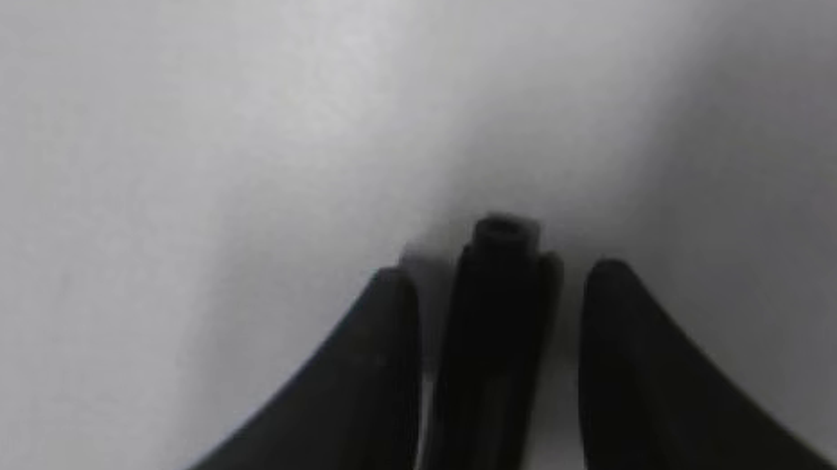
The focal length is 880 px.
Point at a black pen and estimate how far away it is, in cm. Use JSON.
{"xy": [503, 293], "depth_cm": 11.4}
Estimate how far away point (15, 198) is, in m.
0.121
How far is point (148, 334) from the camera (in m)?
0.125
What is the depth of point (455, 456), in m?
0.119
